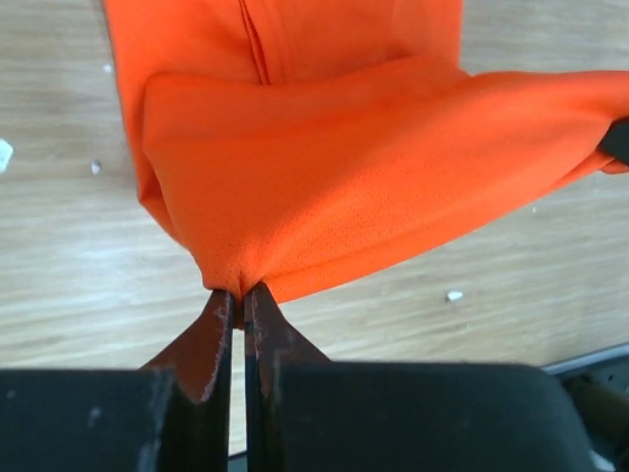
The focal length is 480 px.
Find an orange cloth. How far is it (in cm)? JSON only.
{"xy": [316, 142], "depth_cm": 19.1}
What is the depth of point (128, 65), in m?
0.253
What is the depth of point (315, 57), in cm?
29.0
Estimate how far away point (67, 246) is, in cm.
27.0
